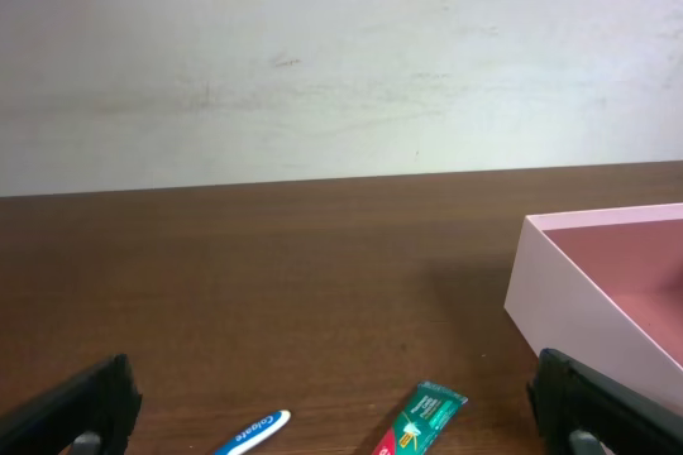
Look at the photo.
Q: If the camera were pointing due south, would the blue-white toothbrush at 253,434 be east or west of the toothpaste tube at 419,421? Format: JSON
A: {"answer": "east"}
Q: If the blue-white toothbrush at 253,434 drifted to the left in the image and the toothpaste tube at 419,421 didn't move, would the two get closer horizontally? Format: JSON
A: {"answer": "no"}
